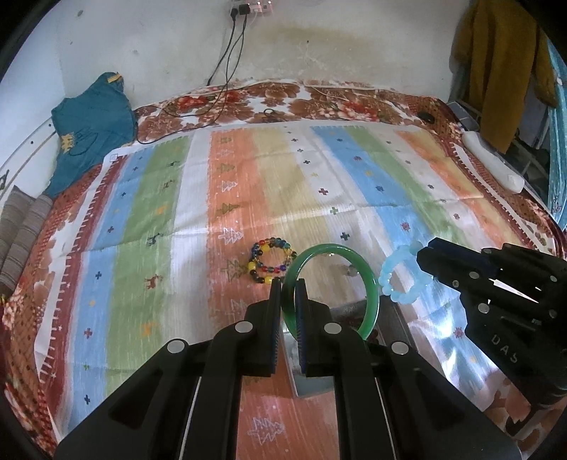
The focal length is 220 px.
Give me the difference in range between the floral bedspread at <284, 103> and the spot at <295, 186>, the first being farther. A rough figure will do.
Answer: 29cm
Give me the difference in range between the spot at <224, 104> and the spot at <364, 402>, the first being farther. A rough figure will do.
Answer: 67cm
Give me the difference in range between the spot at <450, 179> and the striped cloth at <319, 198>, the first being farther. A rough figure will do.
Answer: 11cm
